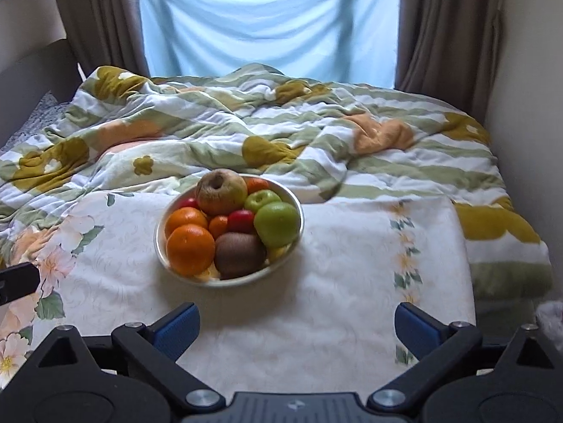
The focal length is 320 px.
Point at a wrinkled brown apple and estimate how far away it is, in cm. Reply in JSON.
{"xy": [221, 191], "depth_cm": 40.6}
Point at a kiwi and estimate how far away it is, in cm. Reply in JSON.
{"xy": [240, 254], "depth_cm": 36.1}
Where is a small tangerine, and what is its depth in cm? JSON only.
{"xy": [218, 225], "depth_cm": 39.3}
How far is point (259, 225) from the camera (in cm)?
37.0
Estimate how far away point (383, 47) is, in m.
1.321
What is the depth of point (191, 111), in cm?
98.3
